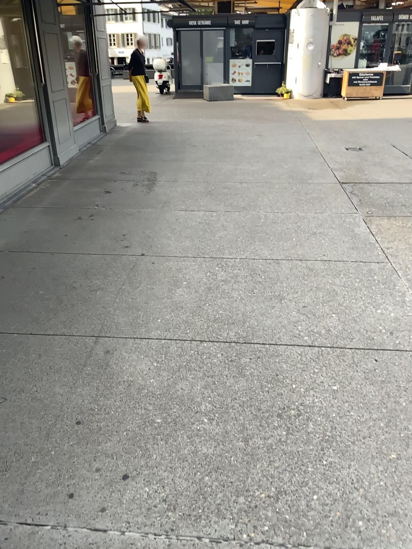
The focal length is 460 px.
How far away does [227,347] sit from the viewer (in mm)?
2443

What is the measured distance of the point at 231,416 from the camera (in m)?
1.99

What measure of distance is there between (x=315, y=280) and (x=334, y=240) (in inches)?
31.4

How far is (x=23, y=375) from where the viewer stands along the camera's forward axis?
7.34 feet

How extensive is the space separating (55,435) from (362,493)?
1.21 meters

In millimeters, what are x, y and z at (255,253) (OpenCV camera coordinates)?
(393, -121, 3572)

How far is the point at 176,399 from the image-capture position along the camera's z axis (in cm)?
209

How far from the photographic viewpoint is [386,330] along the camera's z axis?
257 cm

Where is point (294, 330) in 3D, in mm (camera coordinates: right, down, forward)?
(503, 350, 2580)

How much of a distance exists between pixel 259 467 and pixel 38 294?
1.92 metres

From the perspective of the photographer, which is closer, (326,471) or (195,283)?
(326,471)

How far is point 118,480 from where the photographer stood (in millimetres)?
1688

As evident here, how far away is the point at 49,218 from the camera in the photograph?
14.3 ft

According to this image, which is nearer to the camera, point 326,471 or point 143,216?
point 326,471

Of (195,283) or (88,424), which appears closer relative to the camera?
(88,424)

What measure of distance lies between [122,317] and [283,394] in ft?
3.59

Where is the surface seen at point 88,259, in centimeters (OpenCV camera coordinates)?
(-90, -7, 349)

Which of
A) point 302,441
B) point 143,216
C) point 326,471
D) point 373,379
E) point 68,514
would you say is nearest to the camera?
point 68,514

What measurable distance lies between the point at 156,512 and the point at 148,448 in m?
0.29

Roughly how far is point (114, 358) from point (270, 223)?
2.27m

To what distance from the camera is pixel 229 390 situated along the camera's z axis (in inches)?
84.4

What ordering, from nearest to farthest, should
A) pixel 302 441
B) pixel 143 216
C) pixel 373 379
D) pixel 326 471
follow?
1. pixel 326 471
2. pixel 302 441
3. pixel 373 379
4. pixel 143 216

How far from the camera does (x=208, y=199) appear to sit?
4773 mm
